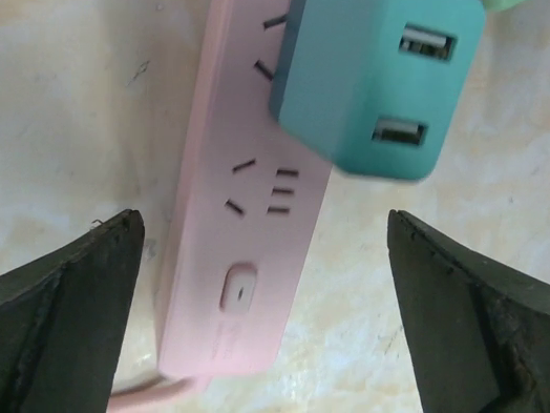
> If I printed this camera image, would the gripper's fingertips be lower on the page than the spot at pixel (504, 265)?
No.
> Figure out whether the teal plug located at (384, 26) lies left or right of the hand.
Going by the photo, right.
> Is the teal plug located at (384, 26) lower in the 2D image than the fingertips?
No.
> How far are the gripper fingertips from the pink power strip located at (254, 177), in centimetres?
1.9 cm away.
